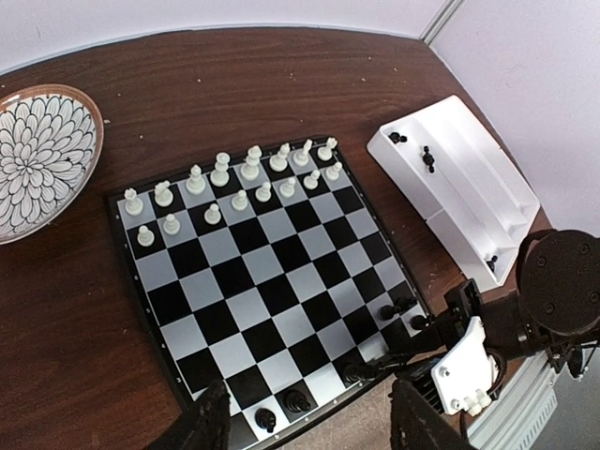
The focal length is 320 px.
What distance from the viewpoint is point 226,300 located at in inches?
10.72

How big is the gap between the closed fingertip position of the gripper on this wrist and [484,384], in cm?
16.3

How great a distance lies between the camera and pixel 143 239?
263mm

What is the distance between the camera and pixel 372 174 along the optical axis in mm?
414

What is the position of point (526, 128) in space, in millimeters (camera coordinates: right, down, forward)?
(511, -247, 593)

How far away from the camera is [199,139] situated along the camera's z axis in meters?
0.346

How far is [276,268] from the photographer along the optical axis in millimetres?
300

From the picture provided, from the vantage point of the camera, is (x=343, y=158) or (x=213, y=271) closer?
(x=213, y=271)

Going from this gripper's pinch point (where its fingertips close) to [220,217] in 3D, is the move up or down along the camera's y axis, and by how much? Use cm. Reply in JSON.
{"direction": "up", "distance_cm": 6.9}

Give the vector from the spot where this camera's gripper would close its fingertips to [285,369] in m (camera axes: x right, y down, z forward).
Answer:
(-0.022, 0.068, 0.171)

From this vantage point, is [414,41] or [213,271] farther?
[414,41]

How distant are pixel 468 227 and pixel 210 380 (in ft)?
1.326

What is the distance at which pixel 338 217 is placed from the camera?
0.348 metres

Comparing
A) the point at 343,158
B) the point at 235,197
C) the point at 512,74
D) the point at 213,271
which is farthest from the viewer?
the point at 512,74

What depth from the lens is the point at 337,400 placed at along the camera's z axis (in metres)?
0.268

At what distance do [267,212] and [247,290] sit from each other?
84 millimetres

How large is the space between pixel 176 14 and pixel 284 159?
1.148 ft

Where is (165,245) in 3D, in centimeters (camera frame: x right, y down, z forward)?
(-13.2, 1.0, 27.1)

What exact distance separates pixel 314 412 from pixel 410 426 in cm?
21.4

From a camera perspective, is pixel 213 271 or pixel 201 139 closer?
pixel 213 271

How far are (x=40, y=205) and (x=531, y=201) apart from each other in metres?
0.749

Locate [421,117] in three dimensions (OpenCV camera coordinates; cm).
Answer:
(18.8, -19.4, 48.0)

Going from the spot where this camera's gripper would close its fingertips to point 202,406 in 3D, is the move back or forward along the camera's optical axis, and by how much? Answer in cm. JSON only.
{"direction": "back", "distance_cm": 1.9}

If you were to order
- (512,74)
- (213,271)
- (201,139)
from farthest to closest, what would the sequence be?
(512,74) → (201,139) → (213,271)

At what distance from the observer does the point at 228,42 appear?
0.434 m

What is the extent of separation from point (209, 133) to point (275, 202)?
124 mm

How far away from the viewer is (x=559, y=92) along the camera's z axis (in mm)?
493
